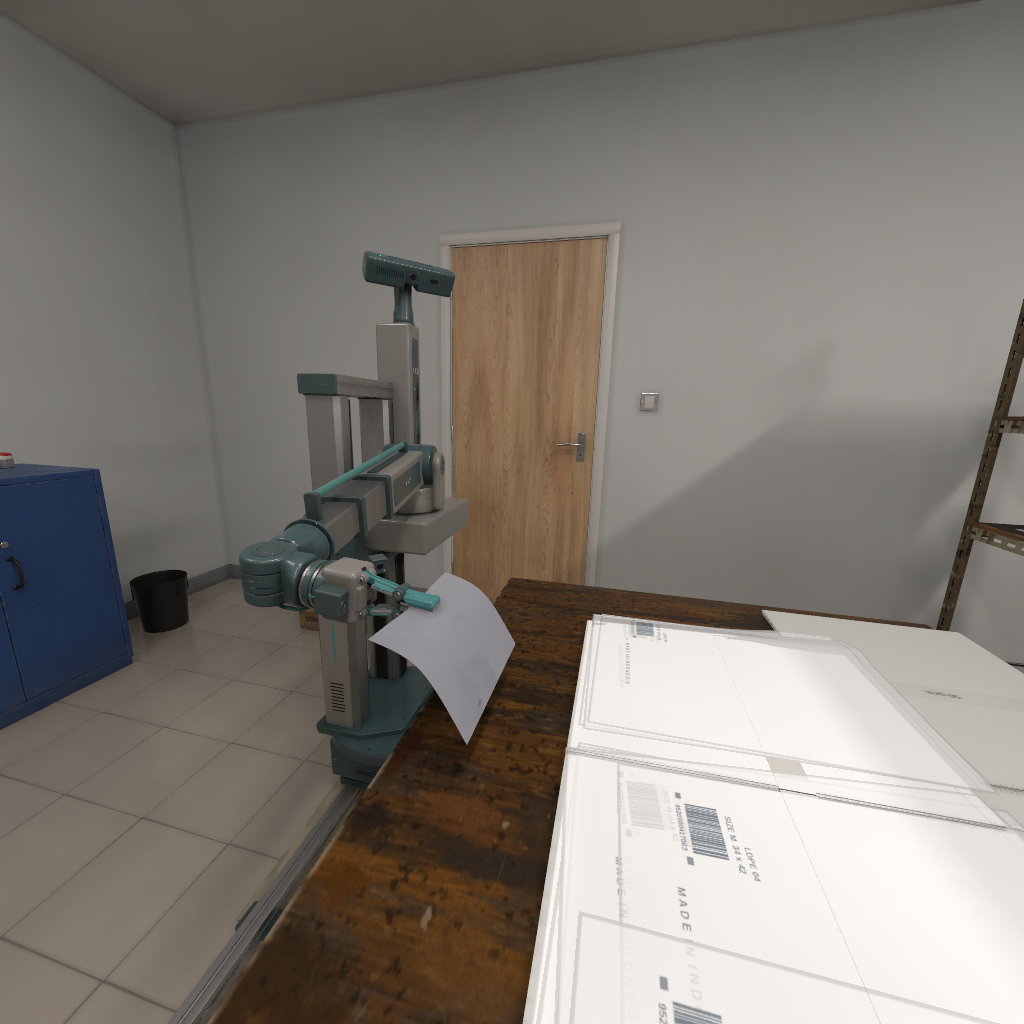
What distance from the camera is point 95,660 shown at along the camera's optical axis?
184.1 centimetres

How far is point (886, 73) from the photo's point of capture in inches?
66.82

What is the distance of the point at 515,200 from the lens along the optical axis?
6.902 feet

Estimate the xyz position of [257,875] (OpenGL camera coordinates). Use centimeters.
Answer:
(-65.1, -92.9, -110.6)

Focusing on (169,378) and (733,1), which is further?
(169,378)

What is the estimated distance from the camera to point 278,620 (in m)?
2.435

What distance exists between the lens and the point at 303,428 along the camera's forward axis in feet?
8.681

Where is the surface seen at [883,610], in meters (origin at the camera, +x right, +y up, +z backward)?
(1.802, -0.478, -2.098)

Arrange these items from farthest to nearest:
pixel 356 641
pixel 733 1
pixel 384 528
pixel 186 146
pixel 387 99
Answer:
pixel 186 146, pixel 387 99, pixel 733 1, pixel 356 641, pixel 384 528

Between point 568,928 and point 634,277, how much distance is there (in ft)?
7.556

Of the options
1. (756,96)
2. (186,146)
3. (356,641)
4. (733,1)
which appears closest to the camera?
(356,641)

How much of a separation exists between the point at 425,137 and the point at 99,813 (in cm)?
297.3

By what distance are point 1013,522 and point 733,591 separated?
1.169 metres

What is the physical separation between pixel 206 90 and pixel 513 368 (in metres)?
2.042

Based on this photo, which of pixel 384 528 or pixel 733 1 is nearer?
pixel 384 528

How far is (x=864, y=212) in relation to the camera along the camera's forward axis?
1802 millimetres

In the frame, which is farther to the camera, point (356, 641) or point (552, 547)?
point (552, 547)

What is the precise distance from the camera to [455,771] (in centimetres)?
47.8

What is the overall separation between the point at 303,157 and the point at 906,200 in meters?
2.839

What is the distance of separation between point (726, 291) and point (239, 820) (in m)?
2.695

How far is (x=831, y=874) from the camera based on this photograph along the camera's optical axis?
1.199 feet

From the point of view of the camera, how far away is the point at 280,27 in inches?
70.37

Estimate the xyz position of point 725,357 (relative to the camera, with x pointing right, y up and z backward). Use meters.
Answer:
(1.003, 0.726, -2.032)
